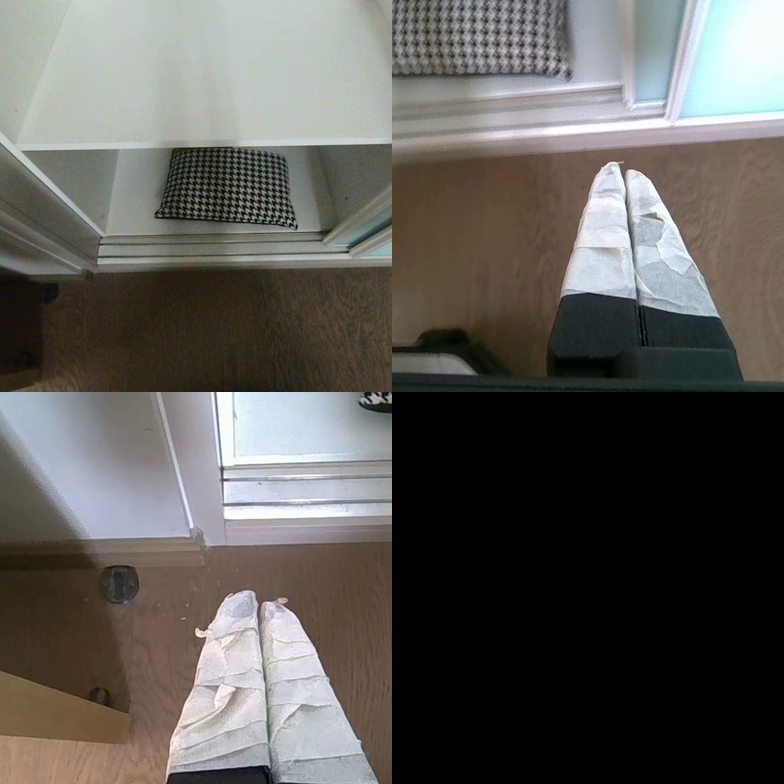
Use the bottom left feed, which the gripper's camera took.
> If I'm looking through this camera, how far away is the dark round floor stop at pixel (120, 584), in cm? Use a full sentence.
The camera is separated from the dark round floor stop at pixel (120, 584) by 74.9 cm.
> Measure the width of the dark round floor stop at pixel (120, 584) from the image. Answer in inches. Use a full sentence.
The width across the dark round floor stop at pixel (120, 584) works out to 2.5 in.
